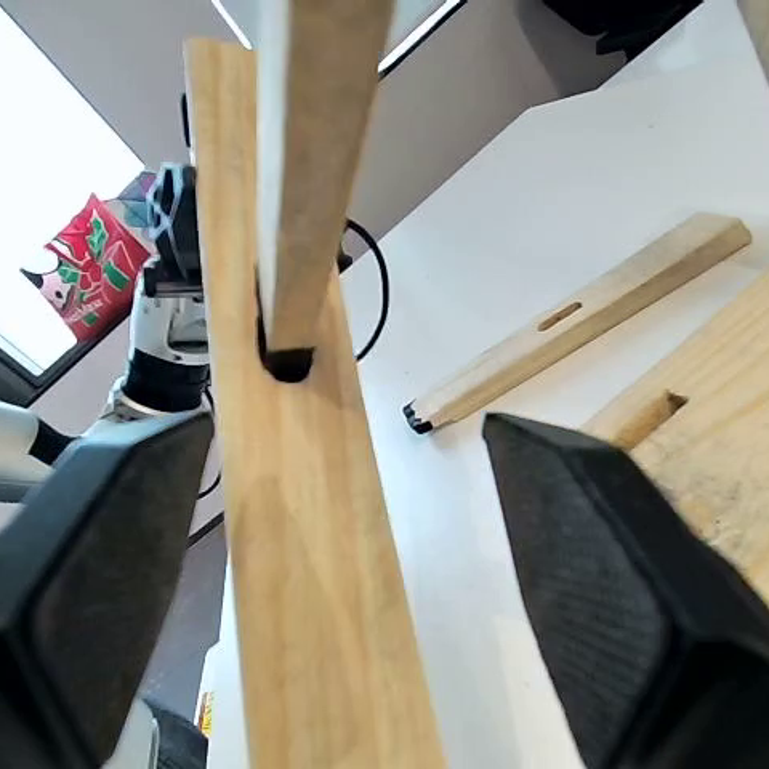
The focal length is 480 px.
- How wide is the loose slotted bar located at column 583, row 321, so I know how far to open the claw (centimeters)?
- approximately 3.3 centimeters
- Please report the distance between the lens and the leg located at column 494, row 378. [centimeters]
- approximately 35.1 centimeters
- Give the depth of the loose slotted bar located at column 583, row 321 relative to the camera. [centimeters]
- approximately 31.8 centimeters
